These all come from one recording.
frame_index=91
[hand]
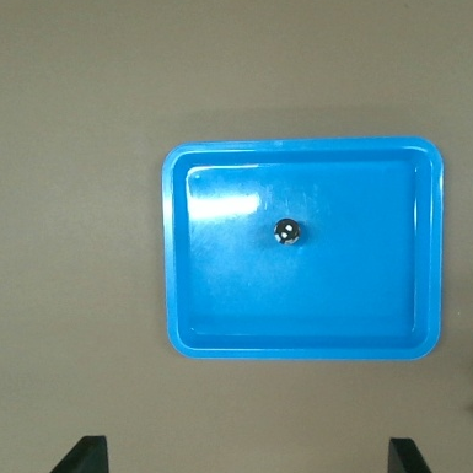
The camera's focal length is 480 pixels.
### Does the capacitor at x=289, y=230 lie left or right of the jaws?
Pretty sure it's right.

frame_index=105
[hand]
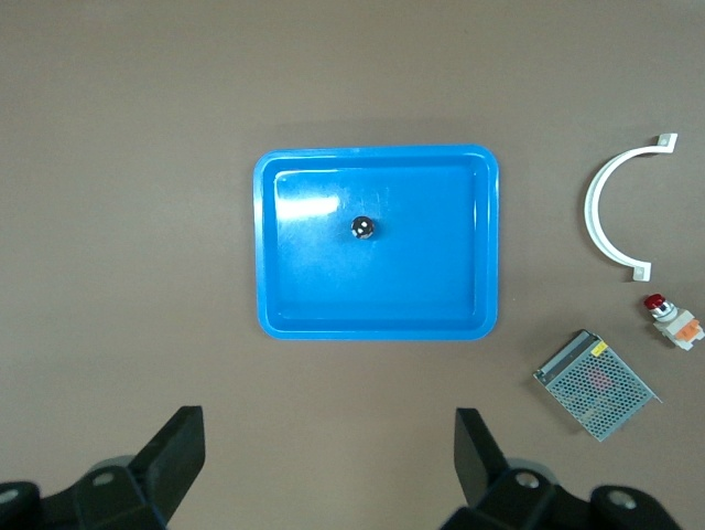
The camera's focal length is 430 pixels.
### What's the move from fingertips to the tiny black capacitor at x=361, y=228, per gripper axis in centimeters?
1.7 centimeters to the right, 8.2 centimeters up and 40.9 centimeters forward, relative to the hand.

